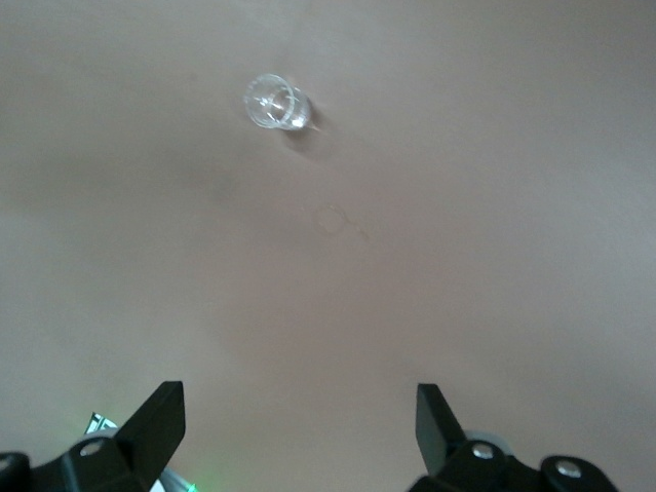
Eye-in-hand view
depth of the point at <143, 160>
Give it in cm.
48.8 centimeters
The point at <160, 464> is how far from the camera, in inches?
5.1 inches
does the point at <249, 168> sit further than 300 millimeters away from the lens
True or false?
true
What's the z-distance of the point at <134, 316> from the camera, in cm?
53.7 centimeters
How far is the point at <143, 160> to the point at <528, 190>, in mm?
438 millimeters
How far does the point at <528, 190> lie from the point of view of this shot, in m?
0.386 meters
